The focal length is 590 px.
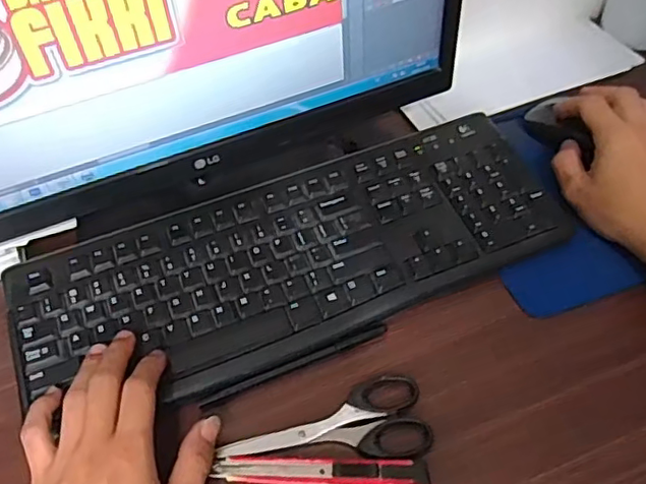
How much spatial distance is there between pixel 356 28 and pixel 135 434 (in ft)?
1.033

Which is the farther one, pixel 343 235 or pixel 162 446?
pixel 343 235

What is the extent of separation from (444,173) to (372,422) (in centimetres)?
22.4

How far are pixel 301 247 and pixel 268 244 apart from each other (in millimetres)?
27

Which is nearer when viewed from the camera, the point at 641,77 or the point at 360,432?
the point at 360,432

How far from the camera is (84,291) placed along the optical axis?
1.469 feet

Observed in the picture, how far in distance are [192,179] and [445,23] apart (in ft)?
0.826

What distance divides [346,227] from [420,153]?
107mm

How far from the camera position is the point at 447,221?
491mm

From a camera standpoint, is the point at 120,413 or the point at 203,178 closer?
the point at 120,413

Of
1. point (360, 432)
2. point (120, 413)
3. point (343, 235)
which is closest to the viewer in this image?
point (120, 413)

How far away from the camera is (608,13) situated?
2.204 ft

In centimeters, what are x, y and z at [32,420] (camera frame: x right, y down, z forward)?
(-18.4, 11.3, 36.8)

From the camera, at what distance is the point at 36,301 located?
1.446 feet

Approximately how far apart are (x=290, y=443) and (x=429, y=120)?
1.145 feet

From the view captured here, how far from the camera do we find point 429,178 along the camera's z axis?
1.686 feet

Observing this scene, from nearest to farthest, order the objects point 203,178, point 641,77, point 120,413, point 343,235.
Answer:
point 120,413
point 343,235
point 203,178
point 641,77

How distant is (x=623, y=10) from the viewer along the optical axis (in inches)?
25.76

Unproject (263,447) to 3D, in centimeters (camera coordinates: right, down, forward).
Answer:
(-4.0, 13.8, 39.7)

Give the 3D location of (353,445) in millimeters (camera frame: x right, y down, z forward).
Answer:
(20, 136, 397)

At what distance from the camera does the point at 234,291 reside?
1.480ft

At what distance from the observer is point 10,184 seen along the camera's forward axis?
1.315ft

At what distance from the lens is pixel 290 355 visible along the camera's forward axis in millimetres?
434
